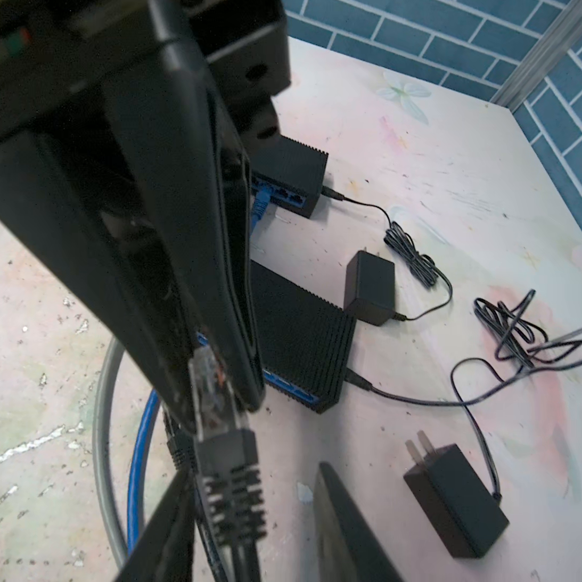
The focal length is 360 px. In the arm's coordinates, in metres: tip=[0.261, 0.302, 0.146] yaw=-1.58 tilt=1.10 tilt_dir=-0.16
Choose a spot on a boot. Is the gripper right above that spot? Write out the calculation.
Boot: pixel (229, 497)
Spot straight below the gripper: (178, 516)
Gap right in the image ≈ -0.007 m, ignoring height (the point only appears right of the landing spot because of the viewpoint)
Gap up in the image ≈ -0.004 m
Image right, in the arm's axes = (cos(yaw), sin(yaw)) = (cos(-1.58), sin(-1.58)) = (-0.009, -1.000)
Image up, in the arm's axes = (-sin(yaw), cos(yaw)) = (1.000, -0.009)
Move = gap right × image right + gap up × image up = -0.007 × (-0.009, -1.000) + (-0.004) × (1.000, -0.009) = (-0.004, 0.007) m
New position = tip + move = (0.261, 0.302) + (-0.004, 0.007) = (0.257, 0.309) m
Length of the move = √((-0.004)² + 0.007²) = 0.008 m
Lined up (within 0.02 m)? 0.008 < 0.02, so yes
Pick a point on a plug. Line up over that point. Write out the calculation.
Plug: pixel (207, 391)
Spot straight below the gripper: (178, 516)
Gap right in the image ≈ -0.013 m, ignoring height (the point only appears right of the landing spot because of the viewpoint)
Gap up in the image ≈ 0.019 m
Image right, in the arm's axes = (cos(yaw), sin(yaw)) = (cos(-1.58), sin(-1.58)) = (-0.009, -1.000)
Image up, in the arm's axes = (-sin(yaw), cos(yaw)) = (1.000, -0.009)
Move = gap right × image right + gap up × image up = -0.013 × (-0.009, -1.000) + 0.019 × (1.000, -0.009) = (0.019, 0.013) m
New position = tip + move = (0.261, 0.302) + (0.019, 0.013) = (0.280, 0.315) m
Length of the move = √(0.019² + 0.013²) = 0.023 m
Lined up before the move (within 0.02 m)? 0.023 ≥ 0.02, so no
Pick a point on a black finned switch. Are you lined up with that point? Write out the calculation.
Black finned switch: pixel (305, 335)
Spot straight below the gripper: (178, 516)
Gap right in the image ≈ 0.073 m
Gap up in the image ≈ 0.099 m
Image right, in the arm's axes = (cos(yaw), sin(yaw)) = (cos(-1.58), sin(-1.58)) = (-0.009, -1.000)
Image up, in the arm's axes = (-sin(yaw), cos(yaw)) = (1.000, -0.009)
Move = gap right × image right + gap up × image up = 0.073 × (-0.009, -1.000) + 0.099 × (1.000, -0.009) = (0.098, -0.074) m
New position = tip + move = (0.261, 0.302) + (0.098, -0.074) = (0.359, 0.228) m
Length of the move = √(0.098² + (-0.074)²) = 0.123 m
Lined up (within 0.02 m)? 0.123 ≥ 0.02, so no
